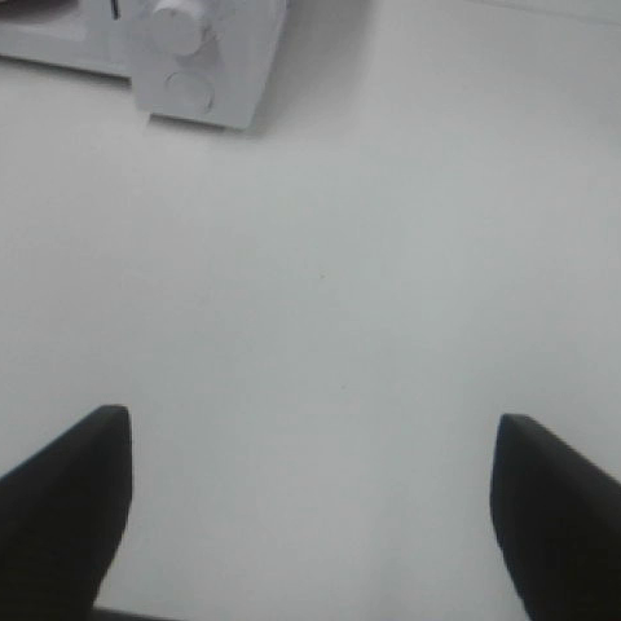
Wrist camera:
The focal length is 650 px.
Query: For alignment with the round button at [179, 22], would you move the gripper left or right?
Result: left
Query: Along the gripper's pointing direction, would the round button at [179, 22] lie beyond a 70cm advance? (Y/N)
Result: N
